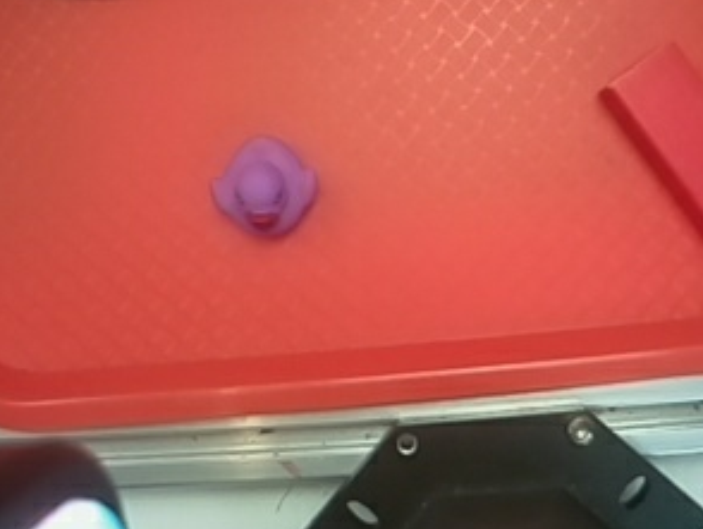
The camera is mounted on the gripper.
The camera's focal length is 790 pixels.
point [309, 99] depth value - 29 centimetres.
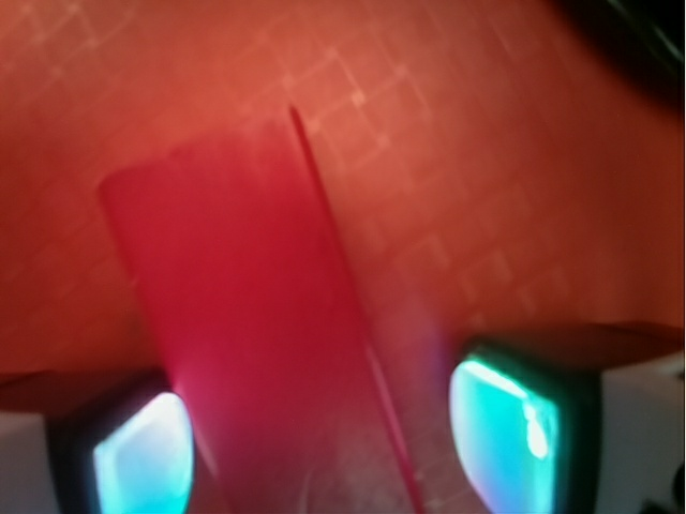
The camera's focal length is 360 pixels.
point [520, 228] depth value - 7 centimetres.
